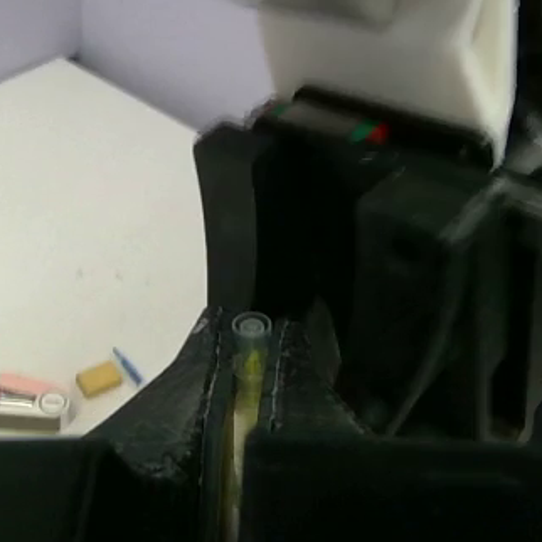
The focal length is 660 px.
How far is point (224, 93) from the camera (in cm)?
86.9
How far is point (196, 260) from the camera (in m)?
0.70
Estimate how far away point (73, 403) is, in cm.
54.7
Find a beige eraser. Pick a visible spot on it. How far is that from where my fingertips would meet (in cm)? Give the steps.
Where the fingertips would meet: at (257, 332), depth ≈ 14.9 cm
Beige eraser: at (100, 379), depth ≈ 55.8 cm
Forward = object depth − fingertip depth = 55.8 − 14.9 = 40.9 cm
Right of the fingertips ≈ -15.0 cm
Down from the fingertips ≈ 8.5 cm
Straight-line distance = √(forward² + right² + down²) = √(40.9² + (-15.0)² + 8.5²) = 44.4 cm
